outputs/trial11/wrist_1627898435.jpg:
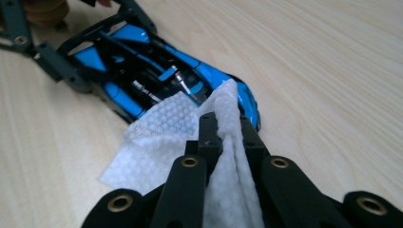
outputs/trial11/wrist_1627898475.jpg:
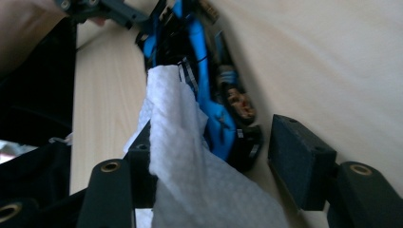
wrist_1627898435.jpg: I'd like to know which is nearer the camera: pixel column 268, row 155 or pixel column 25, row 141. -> pixel column 268, row 155
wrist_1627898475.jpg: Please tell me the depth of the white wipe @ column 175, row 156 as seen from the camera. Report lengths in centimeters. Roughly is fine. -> ~7cm
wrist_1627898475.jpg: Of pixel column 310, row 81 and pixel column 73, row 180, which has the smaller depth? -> pixel column 310, row 81
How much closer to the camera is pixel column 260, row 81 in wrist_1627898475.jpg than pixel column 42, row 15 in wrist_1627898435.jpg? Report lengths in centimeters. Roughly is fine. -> 6cm
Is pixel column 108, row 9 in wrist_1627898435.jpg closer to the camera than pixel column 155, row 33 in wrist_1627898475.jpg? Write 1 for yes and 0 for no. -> 0
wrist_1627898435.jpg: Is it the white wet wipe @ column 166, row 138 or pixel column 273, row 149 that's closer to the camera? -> the white wet wipe @ column 166, row 138
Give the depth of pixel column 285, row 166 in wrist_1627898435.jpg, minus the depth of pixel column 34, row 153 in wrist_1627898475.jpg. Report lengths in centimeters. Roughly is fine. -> -26cm
